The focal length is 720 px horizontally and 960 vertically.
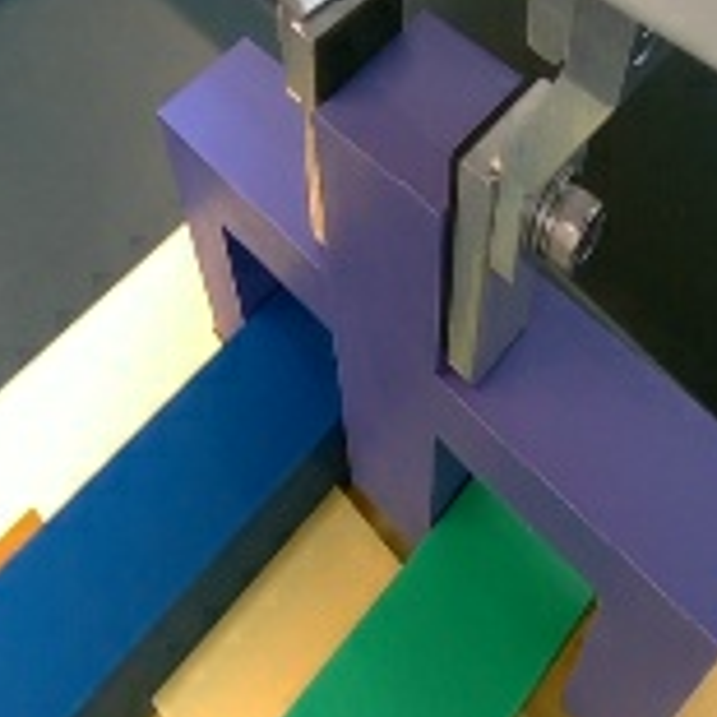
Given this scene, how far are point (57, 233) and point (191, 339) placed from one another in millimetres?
132

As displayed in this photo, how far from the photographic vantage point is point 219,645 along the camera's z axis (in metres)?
0.20

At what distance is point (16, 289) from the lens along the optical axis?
1.073ft

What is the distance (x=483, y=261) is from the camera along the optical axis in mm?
122

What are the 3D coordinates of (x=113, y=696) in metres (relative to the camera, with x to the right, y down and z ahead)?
(-0.061, 0.063, 0.177)

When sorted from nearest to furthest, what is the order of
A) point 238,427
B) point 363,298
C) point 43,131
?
point 363,298 < point 238,427 < point 43,131

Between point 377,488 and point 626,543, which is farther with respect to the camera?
point 377,488

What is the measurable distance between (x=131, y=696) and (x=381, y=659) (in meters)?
0.07

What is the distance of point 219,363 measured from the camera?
20.7cm

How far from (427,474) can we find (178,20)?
300 mm

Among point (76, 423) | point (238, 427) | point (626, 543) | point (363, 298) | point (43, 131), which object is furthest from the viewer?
point (43, 131)

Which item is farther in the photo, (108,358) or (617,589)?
(108,358)

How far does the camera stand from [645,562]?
126mm

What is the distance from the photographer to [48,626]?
0.578 ft

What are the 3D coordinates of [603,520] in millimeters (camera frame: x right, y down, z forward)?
(45, 22, 130)

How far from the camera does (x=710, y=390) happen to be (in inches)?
11.09

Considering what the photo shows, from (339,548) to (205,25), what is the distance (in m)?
0.27

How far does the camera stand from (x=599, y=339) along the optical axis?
149mm

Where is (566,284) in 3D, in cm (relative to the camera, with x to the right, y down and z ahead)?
(9.1, -2.4, 31.6)

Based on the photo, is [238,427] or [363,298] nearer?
[363,298]

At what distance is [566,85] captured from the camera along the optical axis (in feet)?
0.36

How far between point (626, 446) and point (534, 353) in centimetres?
2.3
